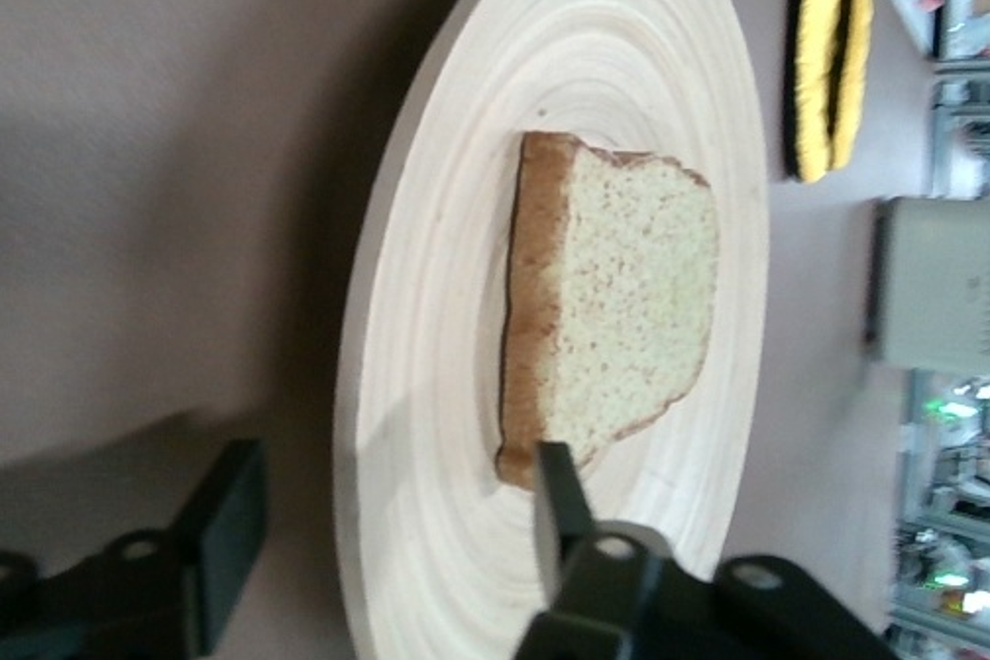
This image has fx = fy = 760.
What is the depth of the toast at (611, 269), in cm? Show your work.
True size ~ 11.1 cm
Opposite edges: (598, 456), (620, 152)
Size in the image = sqrt((620 - 598)**2 + (456 - 152)**2) = 305 px
Depth = focal length * true size / size in the image = 760 * 11.1 / 305 = 27.7 cm
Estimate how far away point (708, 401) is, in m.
0.373
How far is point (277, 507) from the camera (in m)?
0.198
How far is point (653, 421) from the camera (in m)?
0.313
